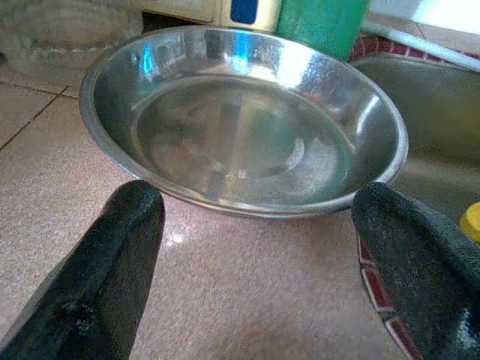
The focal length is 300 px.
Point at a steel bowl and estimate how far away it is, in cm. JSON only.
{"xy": [214, 149], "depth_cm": 17.4}
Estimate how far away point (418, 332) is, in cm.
7.1
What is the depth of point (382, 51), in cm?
30.8
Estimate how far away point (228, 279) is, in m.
0.126
